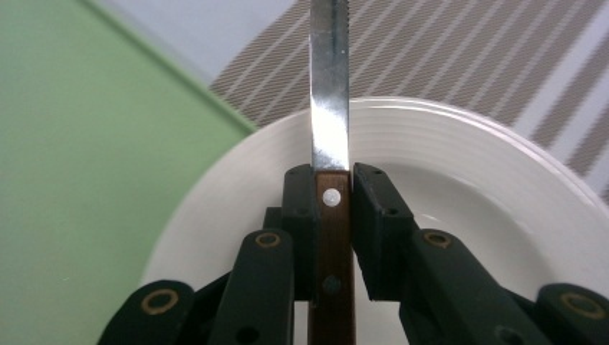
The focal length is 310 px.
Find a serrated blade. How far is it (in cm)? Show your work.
Location: (328, 38)
Opposite edges: (310, 85), (348, 85)
Size in pixels = 348 − 310 = 38 px
Real size ≈ 1.2 cm
Depth = focal length × real size / size in pixels = 310 × 1.2 / 38 = 9.8 cm
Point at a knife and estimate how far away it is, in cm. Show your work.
Location: (332, 305)
Opposite edges: (313, 172), (348, 172)
Size in pixels = 348 − 313 = 35 px
Real size ≈ 1.1 cm
Depth = focal length × real size / size in pixels = 310 × 1.1 / 35 = 9.7 cm
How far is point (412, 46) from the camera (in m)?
0.190
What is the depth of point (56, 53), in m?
0.196
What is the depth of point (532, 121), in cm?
17.5
